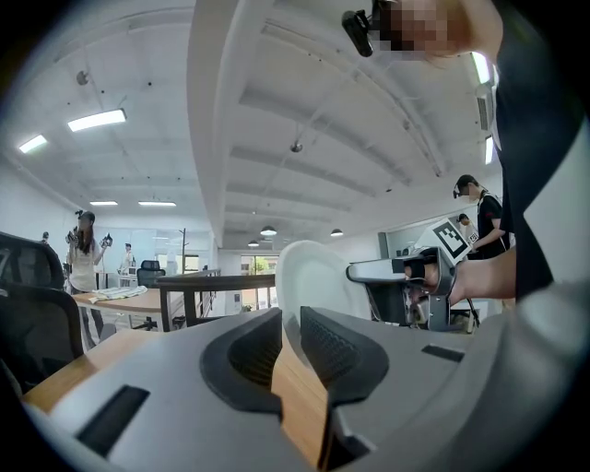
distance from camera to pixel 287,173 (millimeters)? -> 4227 mm
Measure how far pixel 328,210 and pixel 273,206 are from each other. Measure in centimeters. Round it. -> 274 cm
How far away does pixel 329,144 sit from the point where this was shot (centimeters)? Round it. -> 314 cm
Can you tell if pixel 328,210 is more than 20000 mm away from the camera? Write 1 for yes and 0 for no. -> 0
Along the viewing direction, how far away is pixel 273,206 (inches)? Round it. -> 233 in
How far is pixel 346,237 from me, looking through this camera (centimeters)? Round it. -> 727 cm
